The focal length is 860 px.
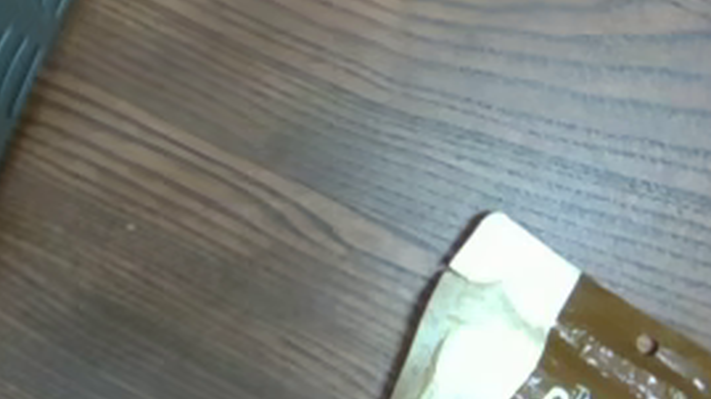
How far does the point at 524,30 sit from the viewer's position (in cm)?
33.5

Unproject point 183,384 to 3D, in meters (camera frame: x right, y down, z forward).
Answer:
(-0.067, 0.071, 0.327)

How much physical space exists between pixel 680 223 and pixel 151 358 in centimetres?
20.7

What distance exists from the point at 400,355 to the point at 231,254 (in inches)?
2.94

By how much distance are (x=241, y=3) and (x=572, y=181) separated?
0.469 ft

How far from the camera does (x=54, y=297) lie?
32.3 cm

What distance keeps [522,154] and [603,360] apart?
81 mm

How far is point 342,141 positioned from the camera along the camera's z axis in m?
0.331

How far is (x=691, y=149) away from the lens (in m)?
0.339

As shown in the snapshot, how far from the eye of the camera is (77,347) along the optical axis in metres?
0.324

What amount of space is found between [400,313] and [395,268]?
0.056 feet

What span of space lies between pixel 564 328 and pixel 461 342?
40 millimetres

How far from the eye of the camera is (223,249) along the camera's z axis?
328 mm

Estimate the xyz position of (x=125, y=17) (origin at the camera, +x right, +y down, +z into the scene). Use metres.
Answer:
(-0.090, -0.071, 0.325)

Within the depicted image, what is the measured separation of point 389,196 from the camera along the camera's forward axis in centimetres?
33.2

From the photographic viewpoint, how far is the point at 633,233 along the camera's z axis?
1.107ft

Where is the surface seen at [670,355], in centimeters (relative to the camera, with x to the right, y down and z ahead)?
(11.5, 5.7, 33.4)

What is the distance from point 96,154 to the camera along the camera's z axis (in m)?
0.324
